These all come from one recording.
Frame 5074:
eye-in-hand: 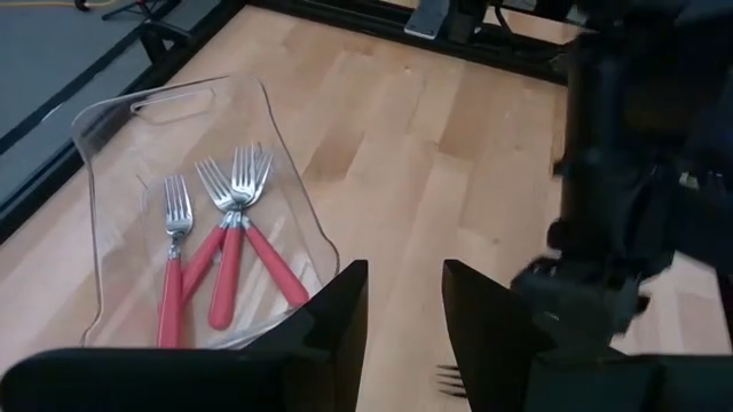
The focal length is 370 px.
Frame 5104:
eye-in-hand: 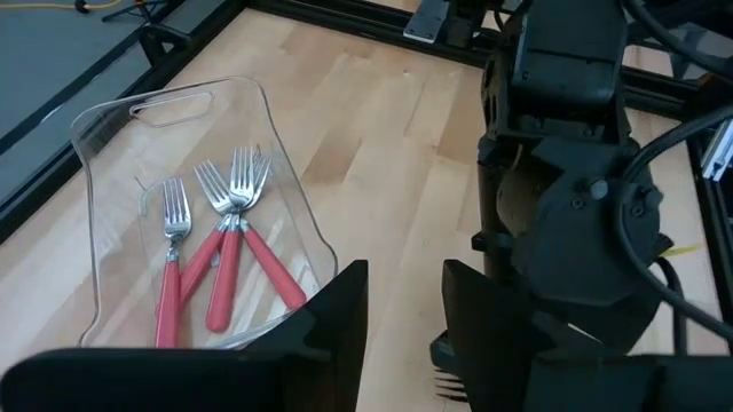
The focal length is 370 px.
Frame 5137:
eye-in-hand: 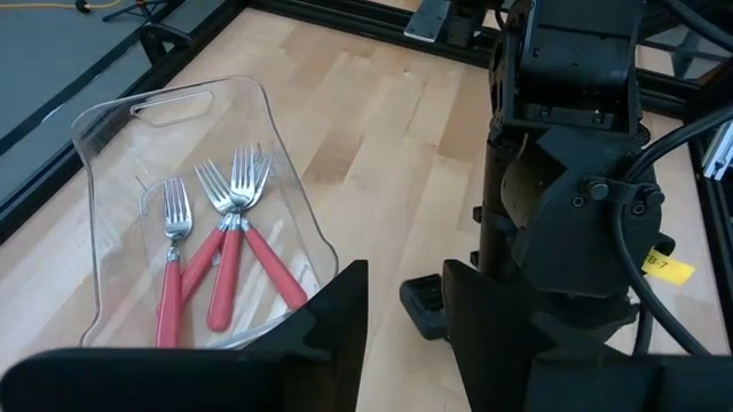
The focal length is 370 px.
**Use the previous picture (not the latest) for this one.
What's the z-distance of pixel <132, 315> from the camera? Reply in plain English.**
About 33.8 cm.

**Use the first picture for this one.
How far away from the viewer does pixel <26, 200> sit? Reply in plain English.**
Estimated at 37.9 cm.

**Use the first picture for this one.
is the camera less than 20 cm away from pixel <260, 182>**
No

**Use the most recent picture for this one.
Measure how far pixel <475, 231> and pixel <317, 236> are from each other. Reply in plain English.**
Somewhere around 17.4 cm.

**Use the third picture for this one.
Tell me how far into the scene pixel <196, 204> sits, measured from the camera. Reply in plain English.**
It's roughly 40.7 cm from the lens.

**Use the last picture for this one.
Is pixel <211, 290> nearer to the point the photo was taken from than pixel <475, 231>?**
Yes

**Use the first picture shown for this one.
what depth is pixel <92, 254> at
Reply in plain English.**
Pixel <92, 254> sits about 36.7 cm away.

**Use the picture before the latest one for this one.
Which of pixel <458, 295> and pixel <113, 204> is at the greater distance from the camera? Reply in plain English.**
Pixel <113, 204> lies farther out.

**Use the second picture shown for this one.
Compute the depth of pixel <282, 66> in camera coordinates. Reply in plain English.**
54.8 cm or so.

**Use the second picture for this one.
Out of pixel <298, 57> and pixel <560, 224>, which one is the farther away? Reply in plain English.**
Probably pixel <298, 57>.

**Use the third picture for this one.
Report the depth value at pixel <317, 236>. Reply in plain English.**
I'd estimate 39.6 cm.

